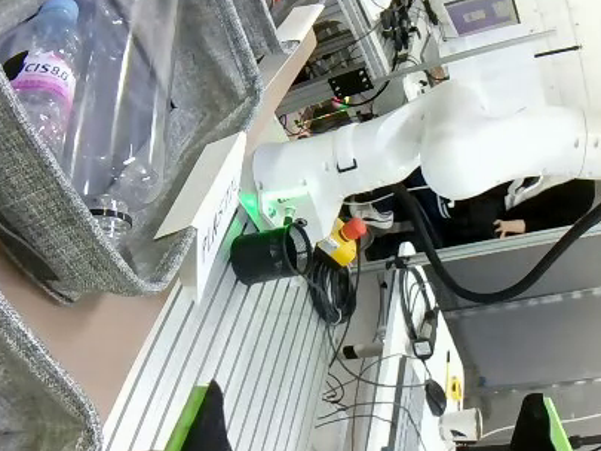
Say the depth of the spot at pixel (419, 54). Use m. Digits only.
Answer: 2.192
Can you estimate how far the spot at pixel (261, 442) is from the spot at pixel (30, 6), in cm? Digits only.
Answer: 68.5
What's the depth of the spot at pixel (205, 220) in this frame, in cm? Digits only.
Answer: 41.5
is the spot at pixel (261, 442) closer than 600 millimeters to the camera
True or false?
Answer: false
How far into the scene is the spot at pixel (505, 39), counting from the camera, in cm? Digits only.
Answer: 176.6
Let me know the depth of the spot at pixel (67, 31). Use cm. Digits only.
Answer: 40.1
